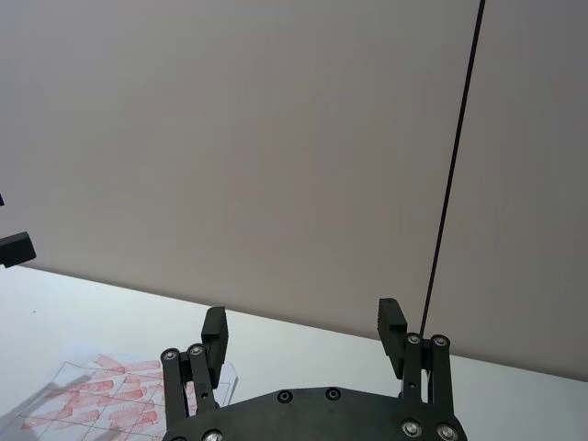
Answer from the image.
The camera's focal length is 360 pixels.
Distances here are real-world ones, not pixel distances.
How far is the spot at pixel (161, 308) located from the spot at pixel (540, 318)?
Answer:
18.5 in
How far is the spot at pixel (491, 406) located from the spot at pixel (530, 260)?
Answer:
6.6 in
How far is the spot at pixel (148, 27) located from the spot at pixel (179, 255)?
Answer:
12.1 in
